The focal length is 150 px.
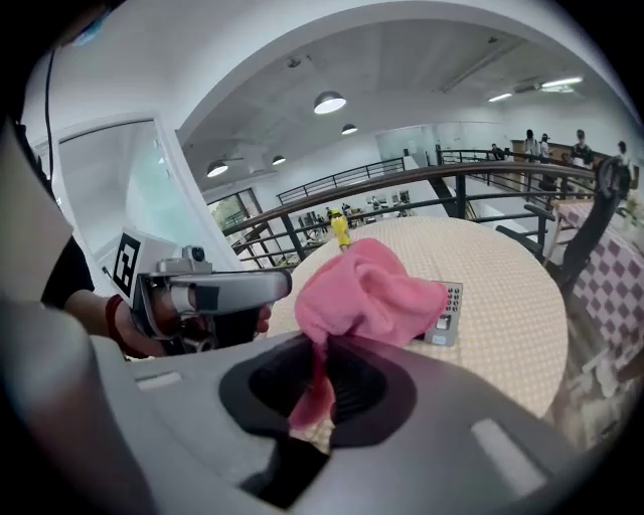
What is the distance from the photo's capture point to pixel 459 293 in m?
0.175

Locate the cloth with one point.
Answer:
[367,294]
